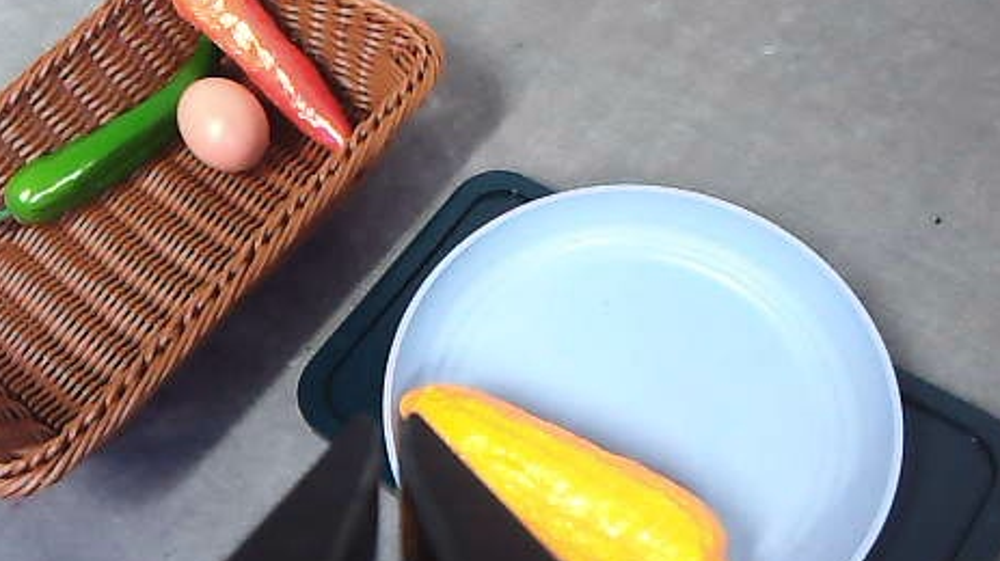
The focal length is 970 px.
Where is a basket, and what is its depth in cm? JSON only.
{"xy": [14, 339], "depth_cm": 48.7}
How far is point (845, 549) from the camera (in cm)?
34.8
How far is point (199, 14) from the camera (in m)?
0.52
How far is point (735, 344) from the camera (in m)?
0.41
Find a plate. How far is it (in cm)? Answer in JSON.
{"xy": [653, 318], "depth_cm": 43.0}
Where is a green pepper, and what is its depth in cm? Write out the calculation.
Pixel: (68, 178)
Endpoints: (95, 129), (129, 175)
Apparent size = sqrt((129 - 95)**2 + (175 - 129)**2) = 57 px
Real size ~ 2.9 cm
Distance from the camera = focal length * real size / apparent size = 970 * 2.9 / 57 = 49.4 cm
